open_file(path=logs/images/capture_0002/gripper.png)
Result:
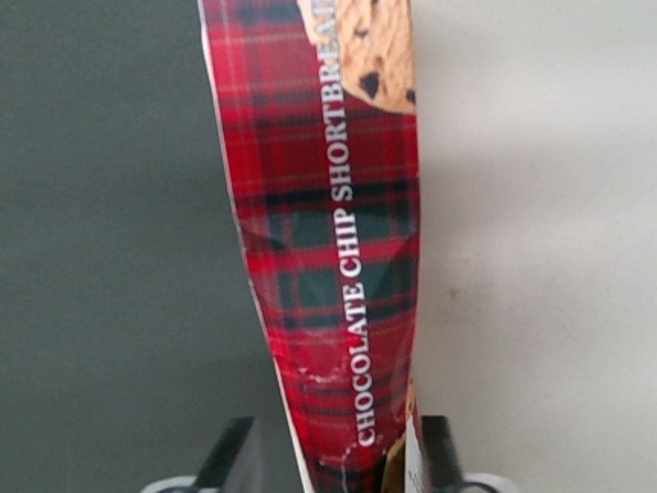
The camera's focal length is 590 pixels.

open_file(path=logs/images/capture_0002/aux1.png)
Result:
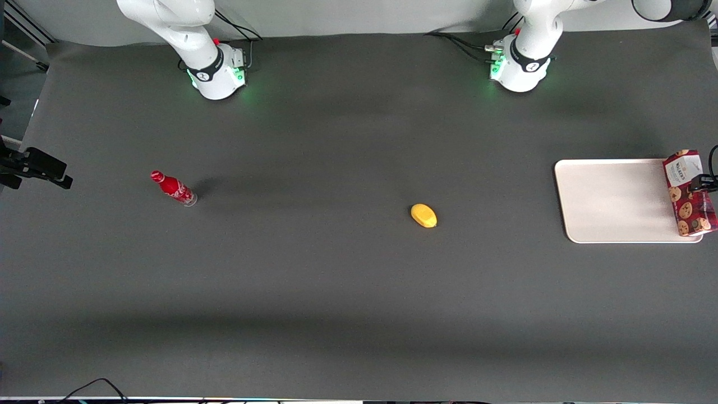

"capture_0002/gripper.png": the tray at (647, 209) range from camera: 18 cm.
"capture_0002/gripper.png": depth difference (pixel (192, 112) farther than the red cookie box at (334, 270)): 6 cm.
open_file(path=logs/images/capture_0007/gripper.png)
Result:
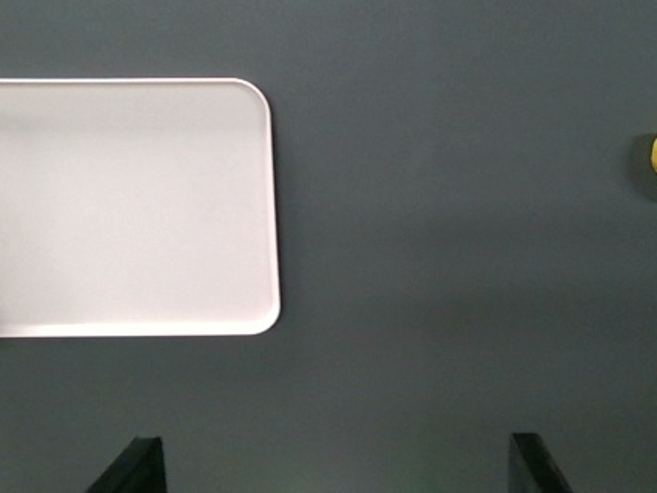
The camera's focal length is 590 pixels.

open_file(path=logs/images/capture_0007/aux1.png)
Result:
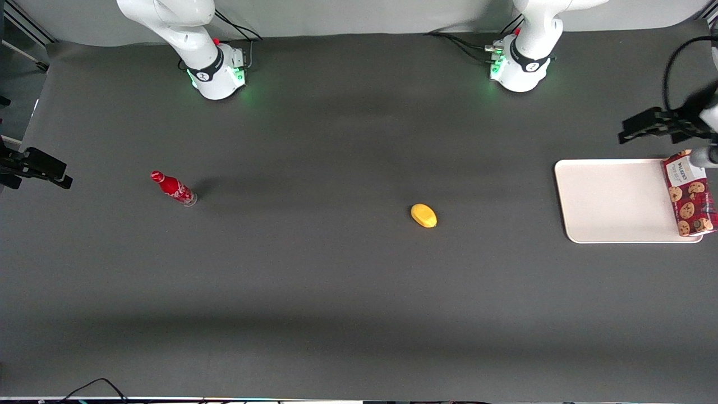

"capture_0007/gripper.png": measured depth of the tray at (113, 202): 59 cm.
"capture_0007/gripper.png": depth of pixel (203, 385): 65 cm.
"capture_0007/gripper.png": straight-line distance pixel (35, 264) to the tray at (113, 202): 11 cm.
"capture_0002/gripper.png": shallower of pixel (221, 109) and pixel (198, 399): Pixel (221, 109).
